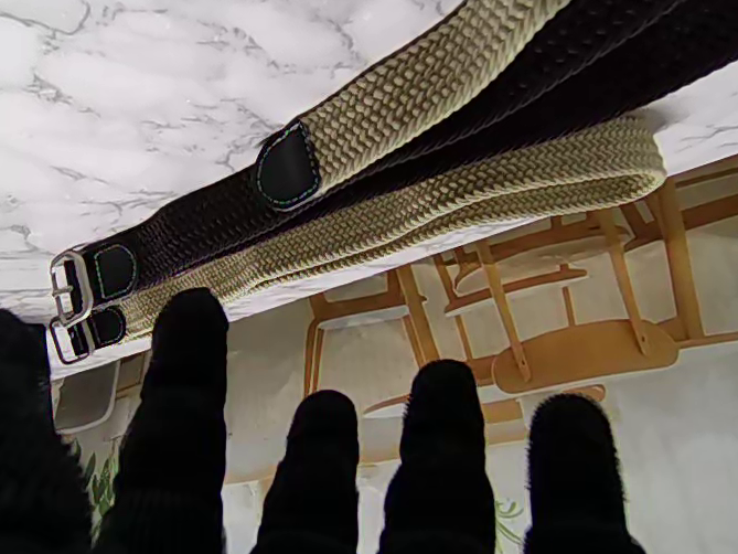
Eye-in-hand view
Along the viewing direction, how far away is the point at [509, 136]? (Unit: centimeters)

24.6 centimeters from the camera.

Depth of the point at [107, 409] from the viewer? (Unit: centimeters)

Maybe 97.1 centimeters.

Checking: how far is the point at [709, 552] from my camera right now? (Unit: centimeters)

58.8 centimeters, roughly.

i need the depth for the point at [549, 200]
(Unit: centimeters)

I'd say 36.1 centimeters.

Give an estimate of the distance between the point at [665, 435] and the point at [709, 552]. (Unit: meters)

Close to 0.105 meters.

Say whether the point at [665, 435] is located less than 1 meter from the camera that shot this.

yes

